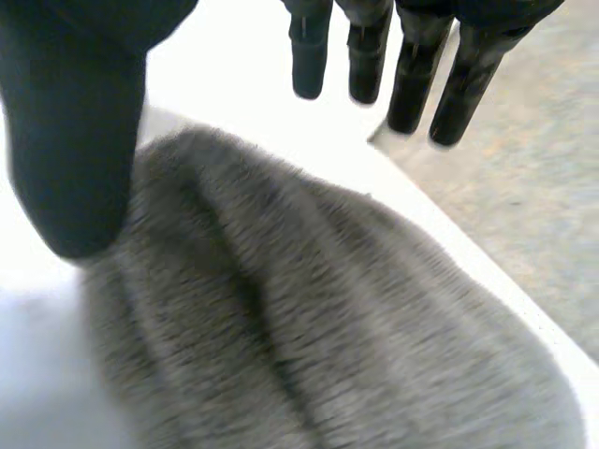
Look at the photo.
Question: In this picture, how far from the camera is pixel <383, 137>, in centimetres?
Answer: Depth: 87.3 centimetres.

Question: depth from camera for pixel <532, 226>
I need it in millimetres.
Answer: The camera is 608 millimetres from pixel <532, 226>.

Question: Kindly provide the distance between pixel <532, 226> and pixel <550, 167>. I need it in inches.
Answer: Around 4.0 inches, point to point.

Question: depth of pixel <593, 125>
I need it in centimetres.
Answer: About 57.1 centimetres.

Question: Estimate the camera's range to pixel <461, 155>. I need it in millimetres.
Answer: Around 721 millimetres.

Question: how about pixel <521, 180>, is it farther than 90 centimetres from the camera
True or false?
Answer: false

